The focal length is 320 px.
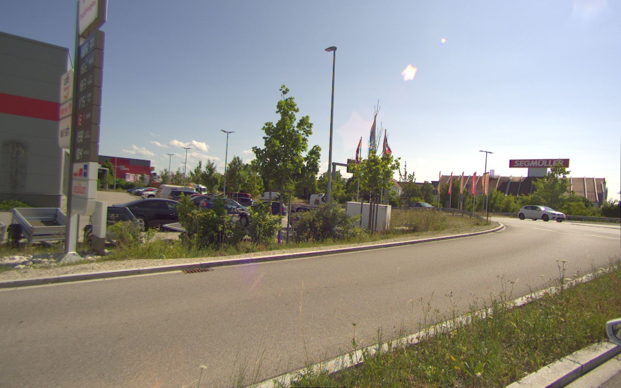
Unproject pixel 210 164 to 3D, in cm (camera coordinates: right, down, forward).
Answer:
(-1140, -343, 3538)

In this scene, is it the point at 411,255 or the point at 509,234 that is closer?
the point at 411,255

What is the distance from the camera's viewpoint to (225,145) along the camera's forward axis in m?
33.2

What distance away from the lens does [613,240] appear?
1142 centimetres

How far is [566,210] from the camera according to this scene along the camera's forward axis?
174 ft

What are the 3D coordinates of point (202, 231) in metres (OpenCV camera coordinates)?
(-3.27, 1.01, 9.42)

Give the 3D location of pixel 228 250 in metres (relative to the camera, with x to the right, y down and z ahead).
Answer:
(-2.09, 1.29, 7.92)

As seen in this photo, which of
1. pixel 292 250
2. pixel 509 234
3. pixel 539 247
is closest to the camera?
pixel 292 250

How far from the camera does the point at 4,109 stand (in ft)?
55.7

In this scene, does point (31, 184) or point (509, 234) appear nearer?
point (509, 234)

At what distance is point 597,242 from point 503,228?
401 centimetres

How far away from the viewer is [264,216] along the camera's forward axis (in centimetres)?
977

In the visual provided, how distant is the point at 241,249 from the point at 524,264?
6.56 meters

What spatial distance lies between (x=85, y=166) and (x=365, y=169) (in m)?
10.3

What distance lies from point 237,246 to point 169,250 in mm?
1561

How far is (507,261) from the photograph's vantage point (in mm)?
7329

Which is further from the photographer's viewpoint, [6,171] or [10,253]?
[6,171]

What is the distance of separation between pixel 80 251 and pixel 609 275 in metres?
11.5

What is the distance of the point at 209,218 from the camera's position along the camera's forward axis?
9.38 m

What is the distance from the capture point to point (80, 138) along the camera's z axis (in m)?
6.90

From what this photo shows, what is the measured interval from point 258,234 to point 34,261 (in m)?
5.10

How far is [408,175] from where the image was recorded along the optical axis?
2967cm

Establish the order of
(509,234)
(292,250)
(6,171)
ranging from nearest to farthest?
(292,250), (509,234), (6,171)
